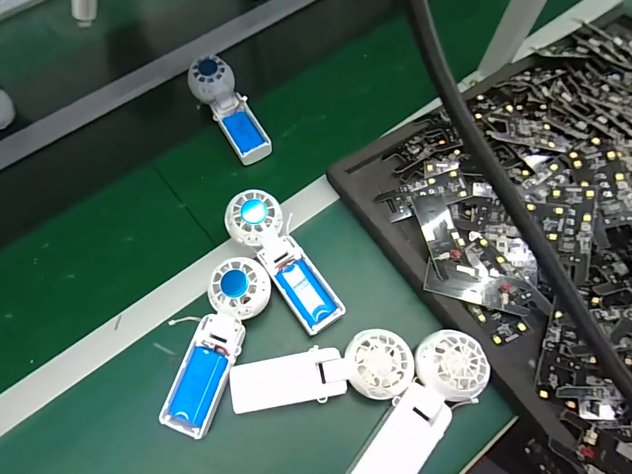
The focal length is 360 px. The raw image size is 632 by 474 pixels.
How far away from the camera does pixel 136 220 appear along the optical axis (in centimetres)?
45.3

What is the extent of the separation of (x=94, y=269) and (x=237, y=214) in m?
0.207

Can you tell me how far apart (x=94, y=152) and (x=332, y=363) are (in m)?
0.560

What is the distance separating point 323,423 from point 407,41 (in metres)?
0.580

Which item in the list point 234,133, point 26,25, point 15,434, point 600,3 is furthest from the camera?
point 26,25

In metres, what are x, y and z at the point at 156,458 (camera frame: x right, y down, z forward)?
(-0.154, 0.214, 0.326)

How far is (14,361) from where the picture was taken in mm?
363

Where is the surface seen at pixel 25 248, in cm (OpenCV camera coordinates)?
(-36.1, 1.5, 41.8)

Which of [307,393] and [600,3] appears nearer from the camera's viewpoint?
[307,393]

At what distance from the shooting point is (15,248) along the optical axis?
0.416 metres

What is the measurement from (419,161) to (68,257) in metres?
0.456

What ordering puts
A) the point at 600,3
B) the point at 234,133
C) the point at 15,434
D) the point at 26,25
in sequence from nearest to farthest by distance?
the point at 15,434
the point at 234,133
the point at 600,3
the point at 26,25

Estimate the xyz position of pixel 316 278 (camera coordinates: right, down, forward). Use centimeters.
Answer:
(-0.1, 4.6, 39.3)

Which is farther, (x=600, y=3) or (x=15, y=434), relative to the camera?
(x=600, y=3)

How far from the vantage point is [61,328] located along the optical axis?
0.391 meters

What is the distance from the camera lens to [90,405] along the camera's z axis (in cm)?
34.6

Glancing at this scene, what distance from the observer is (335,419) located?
35.4cm

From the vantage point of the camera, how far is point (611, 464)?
328mm

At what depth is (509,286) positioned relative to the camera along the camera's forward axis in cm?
39.4

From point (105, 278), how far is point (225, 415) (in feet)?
0.750

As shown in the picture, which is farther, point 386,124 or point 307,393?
point 386,124

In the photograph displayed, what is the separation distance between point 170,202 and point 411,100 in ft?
1.213

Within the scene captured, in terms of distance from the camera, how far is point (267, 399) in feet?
1.116
